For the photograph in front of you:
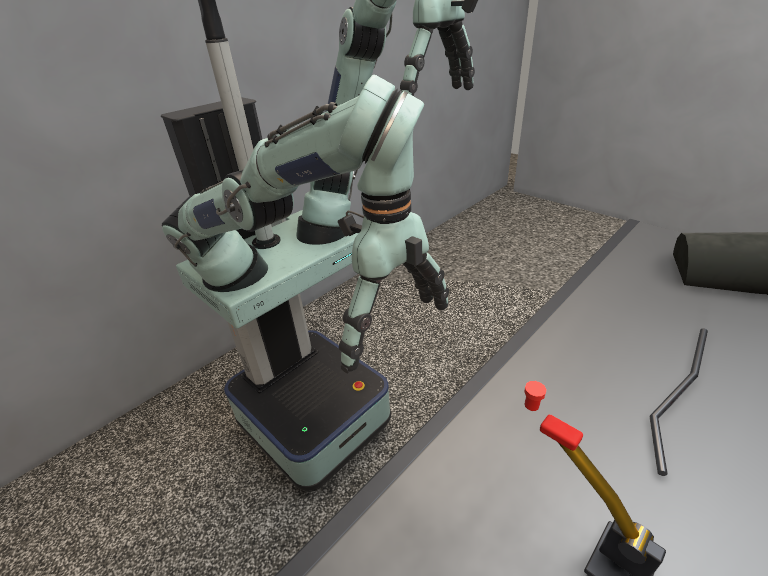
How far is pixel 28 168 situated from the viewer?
1.379 meters

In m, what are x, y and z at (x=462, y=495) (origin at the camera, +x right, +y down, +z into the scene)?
(0.143, 0.379, 0.767)

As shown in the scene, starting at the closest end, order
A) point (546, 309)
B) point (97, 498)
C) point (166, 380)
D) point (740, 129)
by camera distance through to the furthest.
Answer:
point (546, 309)
point (97, 498)
point (166, 380)
point (740, 129)

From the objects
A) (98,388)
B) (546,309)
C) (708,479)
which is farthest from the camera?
(98,388)

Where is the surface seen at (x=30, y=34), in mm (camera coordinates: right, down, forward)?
(-1067, -765, 1267)

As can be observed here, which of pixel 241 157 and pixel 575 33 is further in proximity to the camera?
pixel 575 33

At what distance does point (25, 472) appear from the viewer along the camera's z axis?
1.726m

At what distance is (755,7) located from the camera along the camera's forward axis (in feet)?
7.359

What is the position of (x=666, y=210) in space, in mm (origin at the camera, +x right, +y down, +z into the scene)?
(2004, -550, 2977)

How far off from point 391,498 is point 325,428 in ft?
2.590

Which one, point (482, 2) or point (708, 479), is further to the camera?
point (482, 2)

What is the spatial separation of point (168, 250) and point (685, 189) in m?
3.184

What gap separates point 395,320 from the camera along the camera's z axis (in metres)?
2.388

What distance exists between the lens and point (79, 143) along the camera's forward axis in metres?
1.452

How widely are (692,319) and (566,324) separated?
33.1 centimetres

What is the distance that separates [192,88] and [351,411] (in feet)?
4.586

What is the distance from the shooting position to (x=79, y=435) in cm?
183.3

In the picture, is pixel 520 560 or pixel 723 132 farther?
pixel 723 132

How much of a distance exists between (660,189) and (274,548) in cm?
318.3

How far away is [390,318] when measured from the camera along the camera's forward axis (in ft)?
7.892

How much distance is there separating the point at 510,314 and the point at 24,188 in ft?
7.216

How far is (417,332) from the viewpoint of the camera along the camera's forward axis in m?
2.296

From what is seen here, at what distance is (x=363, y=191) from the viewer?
0.478 metres
